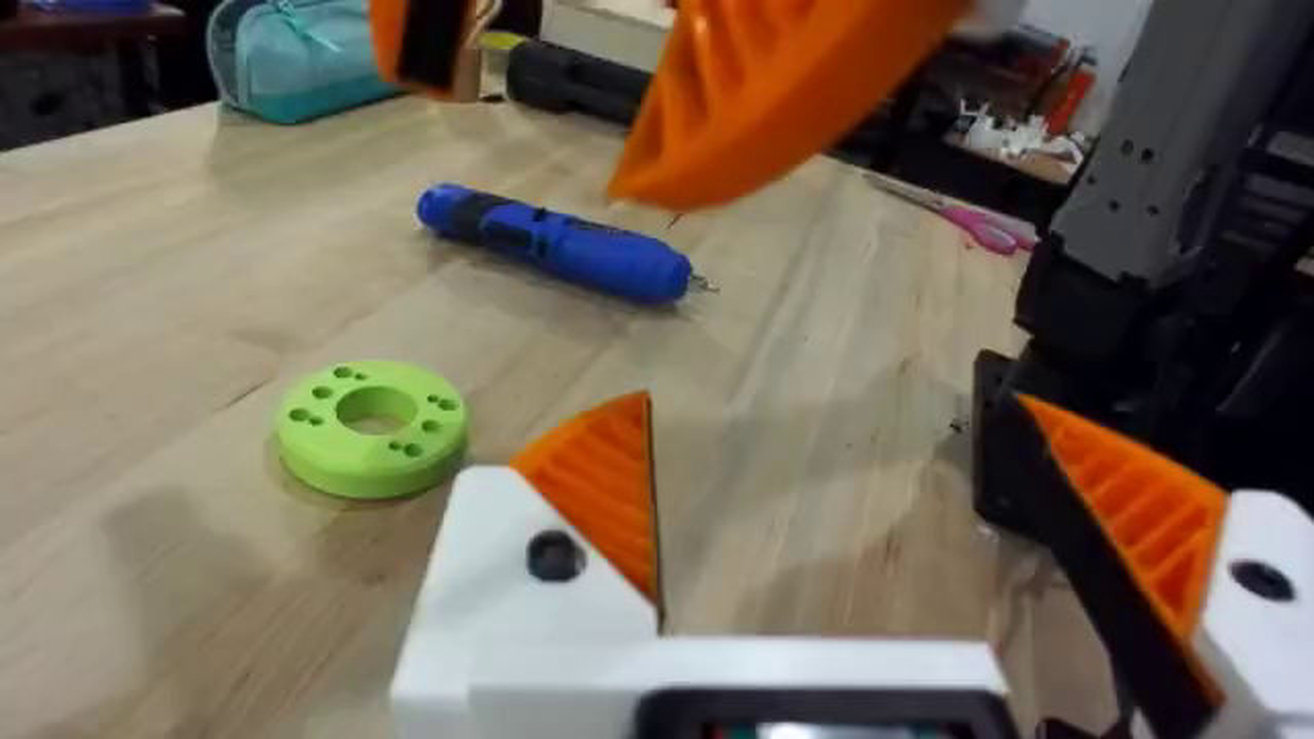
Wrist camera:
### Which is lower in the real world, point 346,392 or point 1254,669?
point 346,392

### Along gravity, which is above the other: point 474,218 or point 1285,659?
point 1285,659

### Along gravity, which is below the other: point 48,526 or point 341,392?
point 48,526

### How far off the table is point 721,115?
9.7 inches

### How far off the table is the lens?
10.9 inches

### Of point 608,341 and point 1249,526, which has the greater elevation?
point 1249,526

